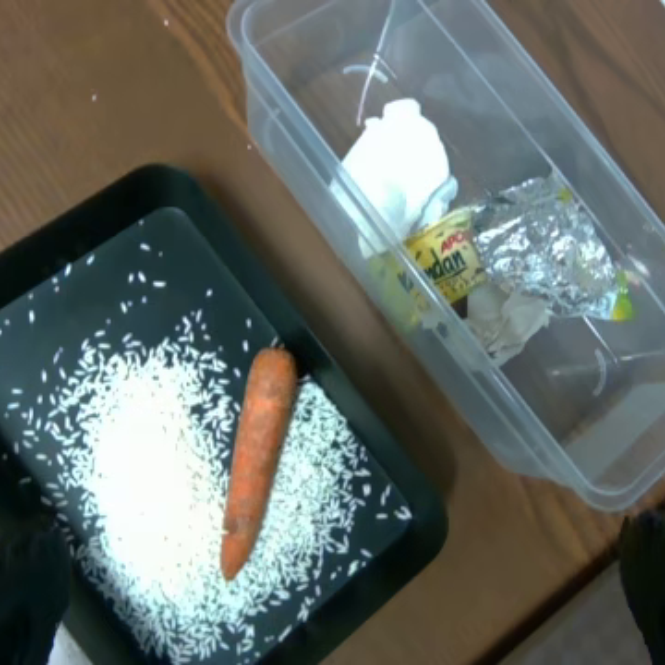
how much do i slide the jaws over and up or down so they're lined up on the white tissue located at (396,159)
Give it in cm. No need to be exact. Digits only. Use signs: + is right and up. +3, +0
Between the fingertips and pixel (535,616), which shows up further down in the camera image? pixel (535,616)
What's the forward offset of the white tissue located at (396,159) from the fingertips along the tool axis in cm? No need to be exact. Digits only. 32
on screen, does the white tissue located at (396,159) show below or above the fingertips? above
